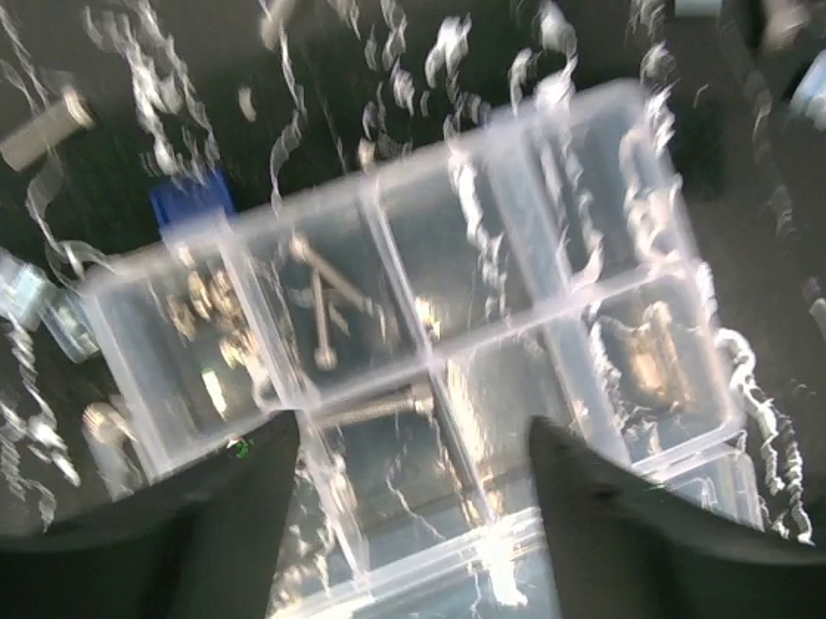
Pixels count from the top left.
**Question:** Reading the picture like a line of English text, which of the small blue scrap at (180, 199) or the long silvery screw at (781, 22) would you reach last?
A) the small blue scrap B) the long silvery screw
**Answer:** B) the long silvery screw

**Question:** For the long silvery screw at (781, 22) to stay on its side of the gripper but get farther away, must it move right or left in the camera's view?
A) left B) right
**Answer:** B) right

**Question:** Suppose a haze effect is added that grows stronger toward the top of the picture; which of the small blue scrap at (180, 199) or the long silvery screw at (781, 22) looks hazier?
A) the long silvery screw B) the small blue scrap
**Answer:** A) the long silvery screw

**Question:** Should the camera swing right or left to bring the small blue scrap at (180, 199) toward the centre of the view?
A) left B) right
**Answer:** A) left

